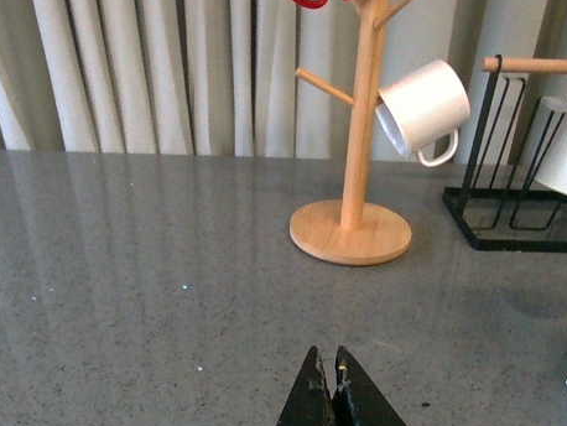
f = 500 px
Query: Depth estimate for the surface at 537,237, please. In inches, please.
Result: I'd estimate 21.0 inches.
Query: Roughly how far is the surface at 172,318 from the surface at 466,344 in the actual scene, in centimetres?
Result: approx 23.2 centimetres
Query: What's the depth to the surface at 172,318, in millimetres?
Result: 392 millimetres, roughly.
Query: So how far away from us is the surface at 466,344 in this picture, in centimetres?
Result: I'd estimate 37.9 centimetres.
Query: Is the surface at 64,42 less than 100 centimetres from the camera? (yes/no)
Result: yes
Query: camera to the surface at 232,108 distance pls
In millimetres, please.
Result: Estimated at 714 millimetres.
